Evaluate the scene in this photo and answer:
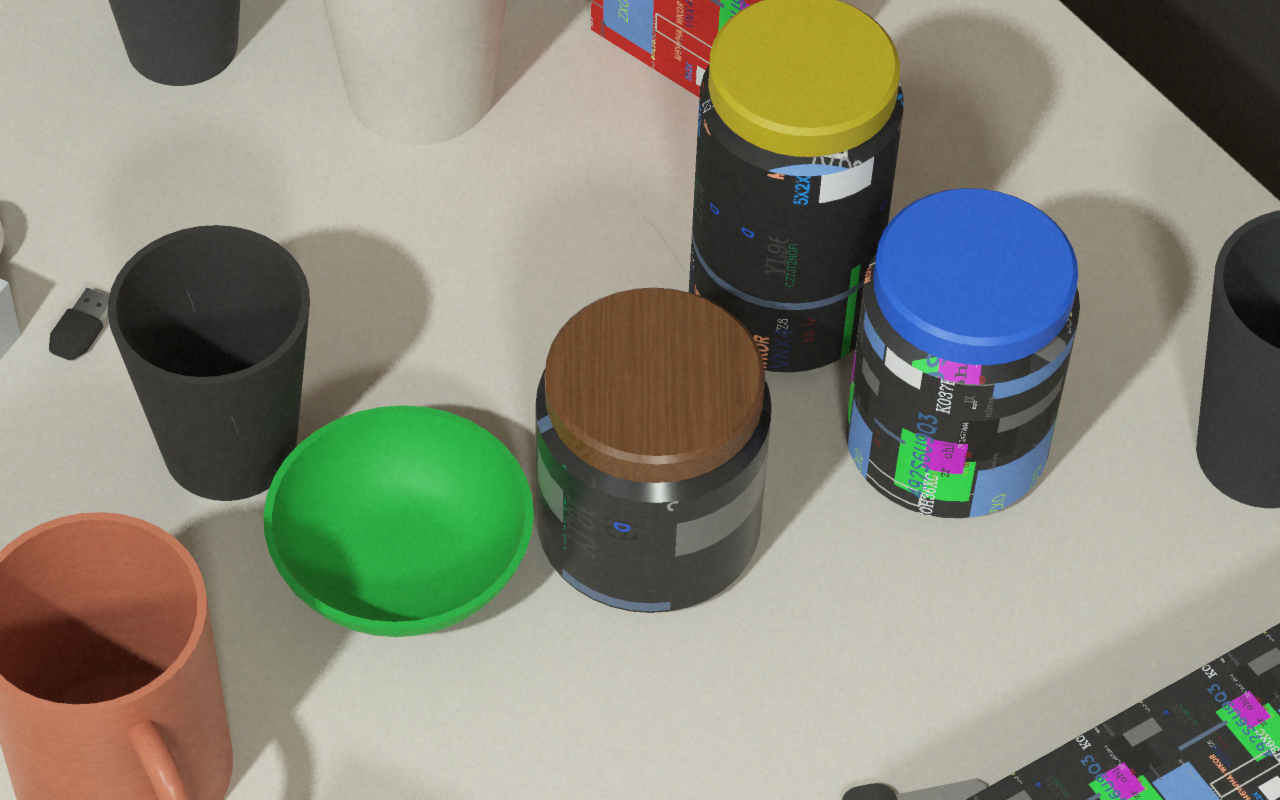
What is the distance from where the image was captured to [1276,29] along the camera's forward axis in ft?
4.80

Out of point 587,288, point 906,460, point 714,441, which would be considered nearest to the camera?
point 714,441

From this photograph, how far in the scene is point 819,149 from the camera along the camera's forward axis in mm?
1077

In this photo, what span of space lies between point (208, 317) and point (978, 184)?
0.32 m

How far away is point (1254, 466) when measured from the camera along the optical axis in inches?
44.43

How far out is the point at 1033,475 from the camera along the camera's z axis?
1141 mm

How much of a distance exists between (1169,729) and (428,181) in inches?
14.93

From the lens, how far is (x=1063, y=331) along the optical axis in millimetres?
1083

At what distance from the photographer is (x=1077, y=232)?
122.8cm

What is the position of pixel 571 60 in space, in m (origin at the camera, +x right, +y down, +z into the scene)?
(-0.028, -0.140, 1.276)

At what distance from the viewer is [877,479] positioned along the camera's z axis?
1.14 m

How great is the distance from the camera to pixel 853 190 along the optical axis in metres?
1.10

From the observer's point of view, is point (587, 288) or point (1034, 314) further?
point (587, 288)

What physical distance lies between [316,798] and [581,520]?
13.3cm

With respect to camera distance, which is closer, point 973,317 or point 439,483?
point 973,317

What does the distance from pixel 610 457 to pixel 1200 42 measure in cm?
58.6

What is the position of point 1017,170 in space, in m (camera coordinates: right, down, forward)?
(0.152, -0.092, 1.246)

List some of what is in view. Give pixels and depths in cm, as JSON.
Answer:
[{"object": "jar", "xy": [962, 352], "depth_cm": 106.3}]
